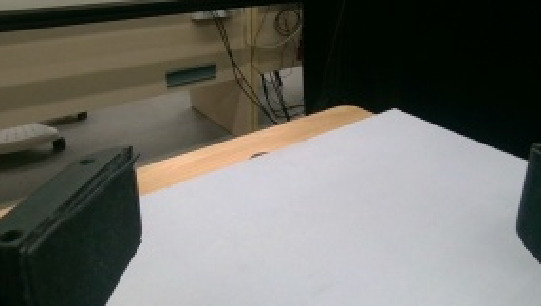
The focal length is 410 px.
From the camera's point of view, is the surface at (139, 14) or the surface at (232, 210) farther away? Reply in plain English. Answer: The surface at (139, 14) is further away.
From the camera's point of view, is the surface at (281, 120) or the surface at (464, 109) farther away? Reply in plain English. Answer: The surface at (281, 120) is further away.
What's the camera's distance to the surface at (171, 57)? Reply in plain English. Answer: 1.54m or so.
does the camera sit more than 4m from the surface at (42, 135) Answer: Nope
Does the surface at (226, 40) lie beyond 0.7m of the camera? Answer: Yep
